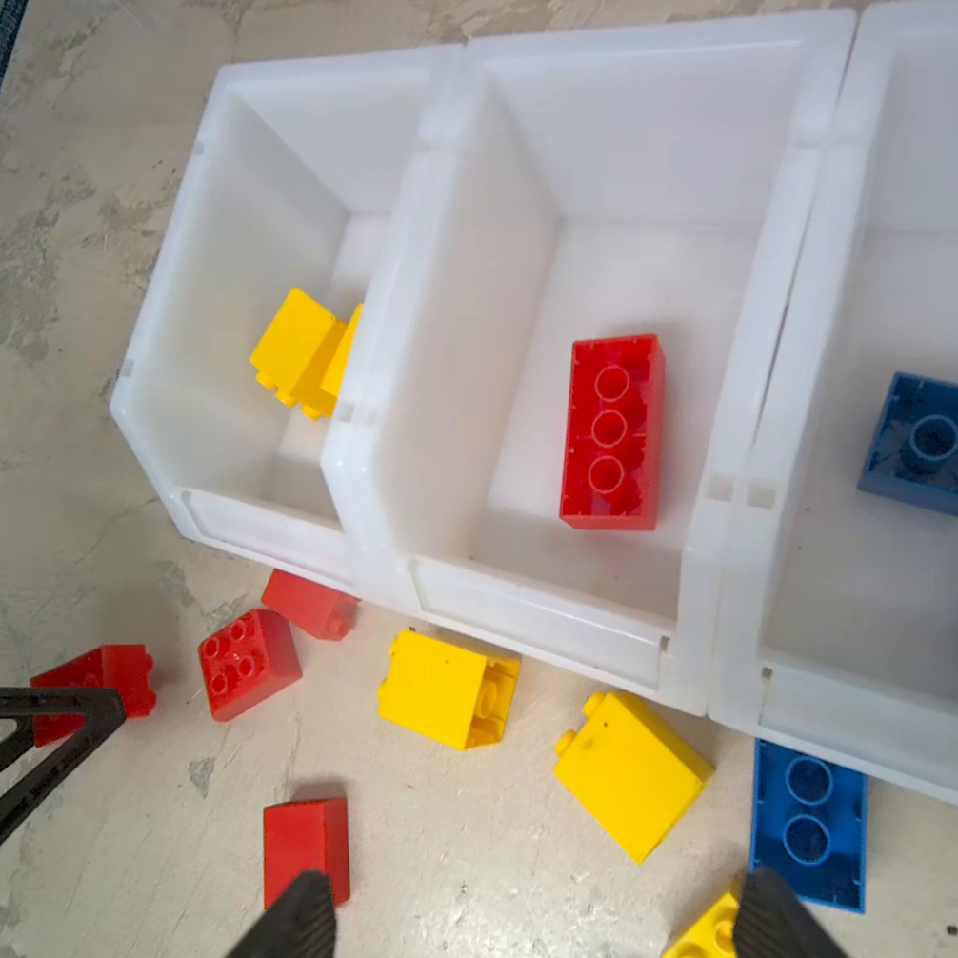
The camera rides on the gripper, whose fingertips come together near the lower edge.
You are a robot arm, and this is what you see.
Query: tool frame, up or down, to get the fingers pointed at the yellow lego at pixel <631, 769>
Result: You'd move down.
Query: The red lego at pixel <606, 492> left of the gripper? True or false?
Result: False.
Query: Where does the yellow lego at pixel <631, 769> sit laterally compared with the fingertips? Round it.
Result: 3 centimeters to the right, roughly.
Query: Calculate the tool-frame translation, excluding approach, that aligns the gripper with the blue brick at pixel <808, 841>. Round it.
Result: The gripper should go 8 centimeters to the right and 7 centimeters down.
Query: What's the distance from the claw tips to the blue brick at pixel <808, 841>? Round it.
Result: It measures 13 centimeters.
